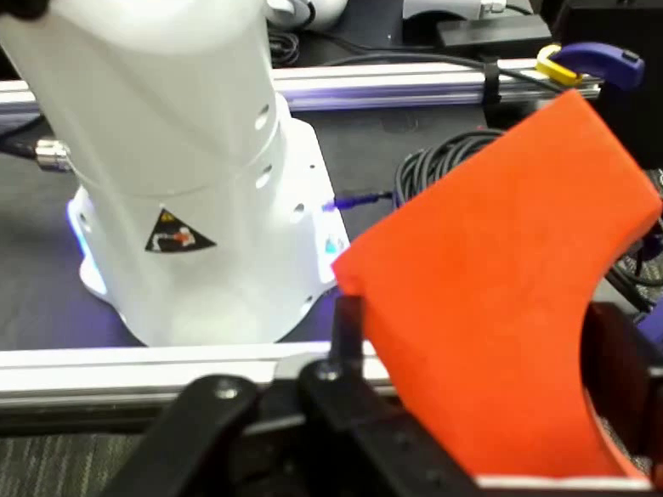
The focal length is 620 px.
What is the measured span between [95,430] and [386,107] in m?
0.348

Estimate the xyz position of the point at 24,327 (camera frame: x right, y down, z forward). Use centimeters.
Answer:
(-21.4, 5.6, 44.7)

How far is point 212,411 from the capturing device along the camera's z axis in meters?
0.107

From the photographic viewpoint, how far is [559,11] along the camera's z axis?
153.3 centimetres

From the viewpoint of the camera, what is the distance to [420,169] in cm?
43.6

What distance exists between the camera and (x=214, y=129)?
28.9cm

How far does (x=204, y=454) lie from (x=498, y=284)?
0.082 metres

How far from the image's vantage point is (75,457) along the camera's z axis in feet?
4.311

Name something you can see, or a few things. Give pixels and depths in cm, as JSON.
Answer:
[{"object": "red block", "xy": [501, 241], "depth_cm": 14.8}]

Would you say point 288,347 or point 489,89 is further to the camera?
point 489,89

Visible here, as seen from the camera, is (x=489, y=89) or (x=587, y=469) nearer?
(x=587, y=469)

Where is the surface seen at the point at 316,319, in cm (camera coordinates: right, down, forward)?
(-1.0, 4.8, 42.0)

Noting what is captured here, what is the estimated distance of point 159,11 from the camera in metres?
0.247

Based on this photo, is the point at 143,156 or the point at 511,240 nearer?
the point at 511,240

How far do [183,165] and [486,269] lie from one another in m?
0.188

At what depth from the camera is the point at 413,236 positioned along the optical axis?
0.152 meters

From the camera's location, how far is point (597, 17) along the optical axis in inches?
58.01

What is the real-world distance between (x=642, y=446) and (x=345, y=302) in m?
0.074
